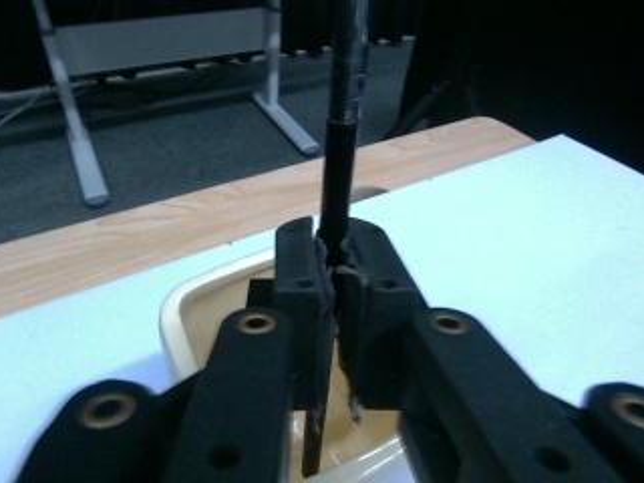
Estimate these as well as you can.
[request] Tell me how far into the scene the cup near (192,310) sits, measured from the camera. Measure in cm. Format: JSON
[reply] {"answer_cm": 15.1}
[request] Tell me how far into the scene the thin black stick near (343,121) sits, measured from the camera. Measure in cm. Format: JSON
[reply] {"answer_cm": 8.8}
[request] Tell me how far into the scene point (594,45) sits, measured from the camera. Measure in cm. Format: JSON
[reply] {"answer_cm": 97.1}
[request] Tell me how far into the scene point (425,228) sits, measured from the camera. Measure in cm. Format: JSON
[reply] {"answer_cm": 35.7}
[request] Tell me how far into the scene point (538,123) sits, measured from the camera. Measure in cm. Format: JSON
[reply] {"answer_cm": 115.3}
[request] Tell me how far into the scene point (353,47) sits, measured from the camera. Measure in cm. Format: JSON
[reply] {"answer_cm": 8.0}
